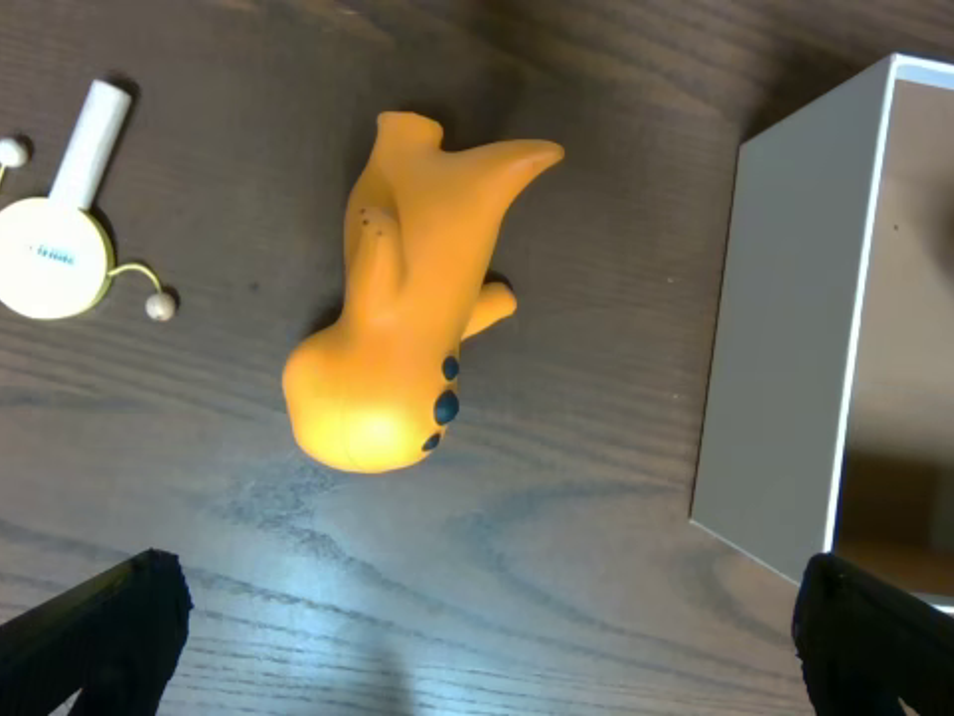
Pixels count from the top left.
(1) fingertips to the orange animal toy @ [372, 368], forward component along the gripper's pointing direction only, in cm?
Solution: 13.7
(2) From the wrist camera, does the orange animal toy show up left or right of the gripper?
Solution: left
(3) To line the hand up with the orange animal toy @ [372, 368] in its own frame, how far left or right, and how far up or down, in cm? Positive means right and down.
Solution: [-3.9, 3.4]
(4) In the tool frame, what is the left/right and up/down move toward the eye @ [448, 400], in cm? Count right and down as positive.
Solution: [-1.2, 4.9]
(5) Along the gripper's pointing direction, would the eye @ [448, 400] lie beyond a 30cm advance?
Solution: no
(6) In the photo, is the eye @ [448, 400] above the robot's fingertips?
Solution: yes
